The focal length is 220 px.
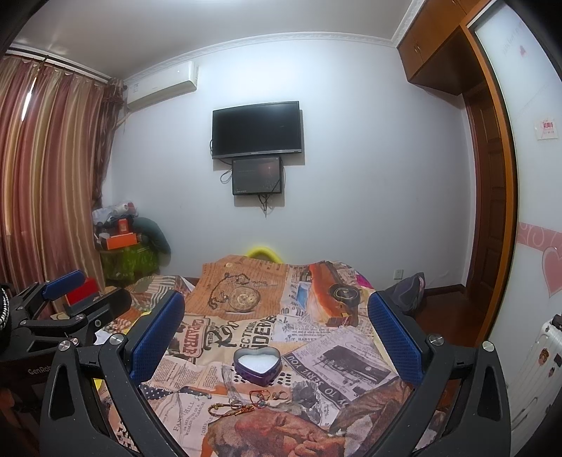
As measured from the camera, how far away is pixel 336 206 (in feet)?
5.360

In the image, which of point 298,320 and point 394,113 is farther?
point 394,113

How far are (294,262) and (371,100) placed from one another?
1529 millimetres

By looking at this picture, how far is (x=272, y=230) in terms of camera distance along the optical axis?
5.700 ft

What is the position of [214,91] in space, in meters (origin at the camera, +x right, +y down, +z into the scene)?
(-0.531, -1.266, 1.602)

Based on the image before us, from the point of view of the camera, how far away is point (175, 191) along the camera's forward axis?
5.879ft

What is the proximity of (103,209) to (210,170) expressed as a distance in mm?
1178

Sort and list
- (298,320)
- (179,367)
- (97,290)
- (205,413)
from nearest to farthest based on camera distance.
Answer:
(205,413) → (179,367) → (298,320) → (97,290)

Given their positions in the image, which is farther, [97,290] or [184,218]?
[184,218]

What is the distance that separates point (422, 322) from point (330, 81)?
210.3 centimetres

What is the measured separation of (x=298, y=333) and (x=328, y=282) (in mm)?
466

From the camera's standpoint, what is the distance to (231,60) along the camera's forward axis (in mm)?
1526

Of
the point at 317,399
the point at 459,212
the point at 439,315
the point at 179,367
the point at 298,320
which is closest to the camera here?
the point at 317,399

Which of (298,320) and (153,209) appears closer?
(298,320)

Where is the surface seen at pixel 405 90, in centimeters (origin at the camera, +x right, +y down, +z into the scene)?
(118.3, -127.5, 136.1)

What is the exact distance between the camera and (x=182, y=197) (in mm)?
1792

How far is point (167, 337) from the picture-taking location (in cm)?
8.7

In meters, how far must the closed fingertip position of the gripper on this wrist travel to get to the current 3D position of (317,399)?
0.319

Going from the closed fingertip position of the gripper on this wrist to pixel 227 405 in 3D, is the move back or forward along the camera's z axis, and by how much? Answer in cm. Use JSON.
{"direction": "forward", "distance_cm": 14.8}

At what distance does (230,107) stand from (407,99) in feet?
5.159

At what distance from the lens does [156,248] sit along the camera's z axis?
1.794m

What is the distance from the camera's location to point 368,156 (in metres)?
1.530

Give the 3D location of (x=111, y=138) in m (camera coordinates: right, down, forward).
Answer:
(-1.802, -1.045, 1.737)

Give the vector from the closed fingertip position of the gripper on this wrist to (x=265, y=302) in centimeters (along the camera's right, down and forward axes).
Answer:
(-3.4, 23.3, 67.9)

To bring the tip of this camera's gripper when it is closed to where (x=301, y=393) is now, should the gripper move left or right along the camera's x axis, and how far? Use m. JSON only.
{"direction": "right", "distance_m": 0.050}

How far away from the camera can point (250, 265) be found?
1.071 meters

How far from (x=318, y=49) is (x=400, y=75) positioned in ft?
2.613
